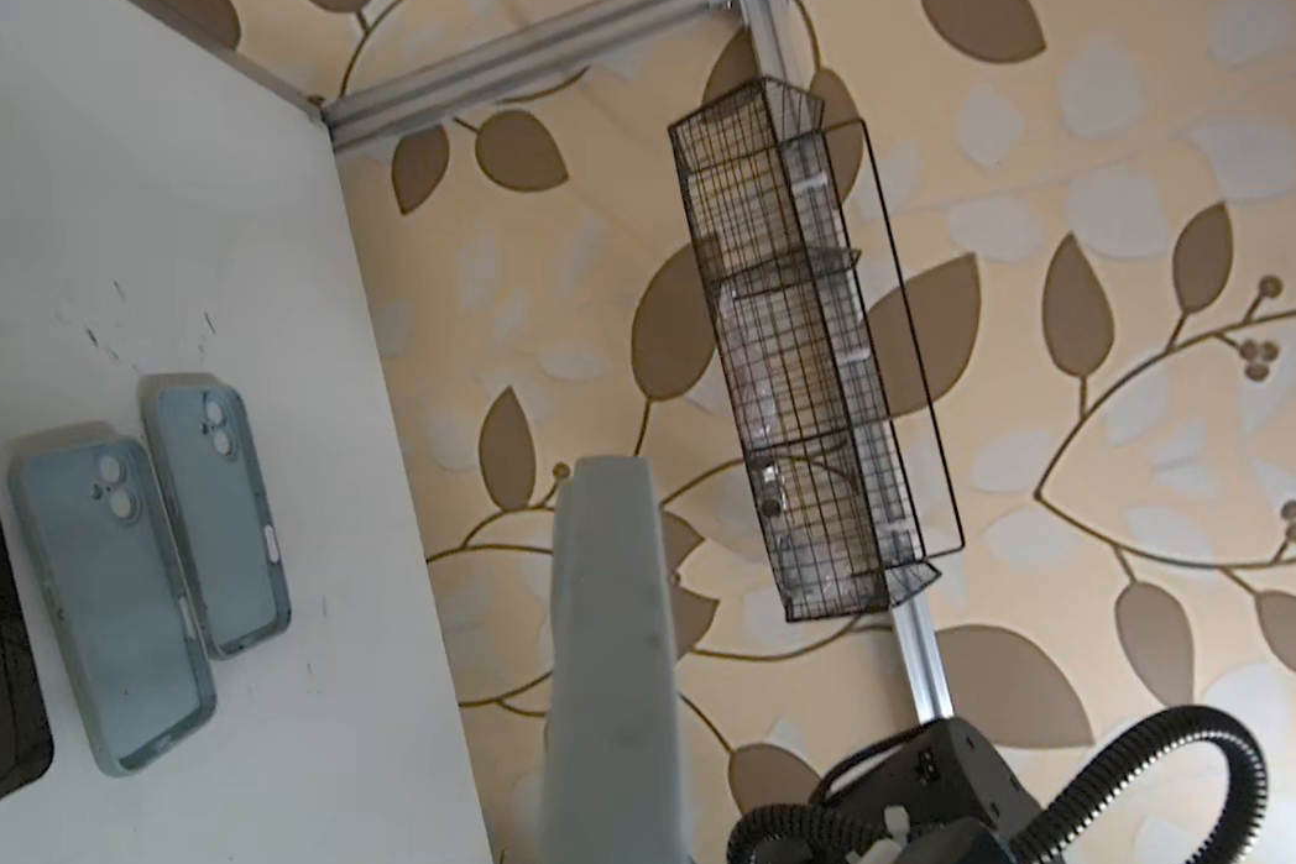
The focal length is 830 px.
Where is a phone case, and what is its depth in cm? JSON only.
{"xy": [82, 490], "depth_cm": 40.6}
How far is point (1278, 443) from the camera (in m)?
0.66
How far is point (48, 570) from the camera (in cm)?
37.3
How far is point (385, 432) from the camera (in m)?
0.73
